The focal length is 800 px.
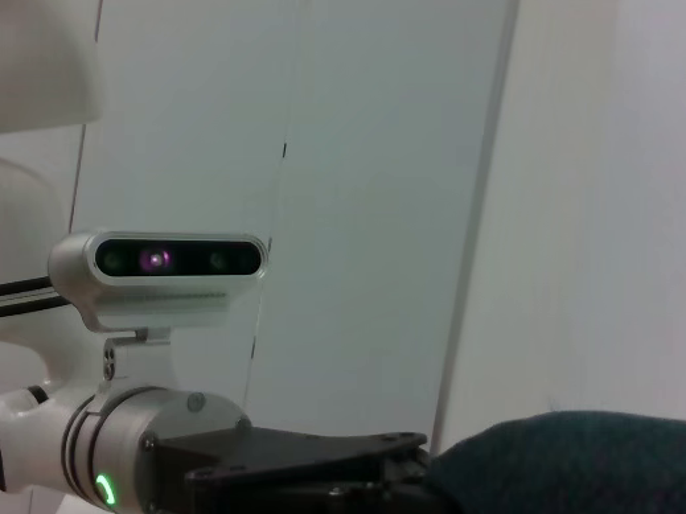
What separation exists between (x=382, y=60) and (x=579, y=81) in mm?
394

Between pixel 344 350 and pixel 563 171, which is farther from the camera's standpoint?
pixel 344 350

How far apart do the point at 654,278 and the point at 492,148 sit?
0.586 meters

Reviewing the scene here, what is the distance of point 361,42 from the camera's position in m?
1.385

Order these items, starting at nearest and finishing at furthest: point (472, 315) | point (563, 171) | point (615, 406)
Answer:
point (615, 406), point (563, 171), point (472, 315)

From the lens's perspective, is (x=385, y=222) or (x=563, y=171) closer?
(x=563, y=171)

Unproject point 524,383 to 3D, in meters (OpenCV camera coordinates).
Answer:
(0.255, 0.179, 1.139)

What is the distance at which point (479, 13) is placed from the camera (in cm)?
138.8

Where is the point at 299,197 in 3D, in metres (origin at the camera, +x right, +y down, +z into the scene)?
(-0.077, -0.105, 1.402)

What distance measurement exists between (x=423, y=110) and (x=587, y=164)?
42.3 centimetres

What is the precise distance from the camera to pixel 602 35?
1.063m

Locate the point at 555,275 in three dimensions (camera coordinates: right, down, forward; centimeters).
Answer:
(28.5, 2.5, 108.4)

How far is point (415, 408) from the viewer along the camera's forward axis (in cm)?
144.5

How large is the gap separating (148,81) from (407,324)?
622 mm

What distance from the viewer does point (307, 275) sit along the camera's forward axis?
141.5cm

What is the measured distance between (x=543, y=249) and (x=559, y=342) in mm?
154

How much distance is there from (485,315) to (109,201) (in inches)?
26.60

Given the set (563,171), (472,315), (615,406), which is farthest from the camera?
(472,315)

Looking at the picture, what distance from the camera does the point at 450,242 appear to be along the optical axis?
1.416 m

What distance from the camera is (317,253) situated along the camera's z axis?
4.631ft

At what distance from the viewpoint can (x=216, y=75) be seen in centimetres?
138.0

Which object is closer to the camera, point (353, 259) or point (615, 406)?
point (615, 406)

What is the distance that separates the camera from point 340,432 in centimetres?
145.6
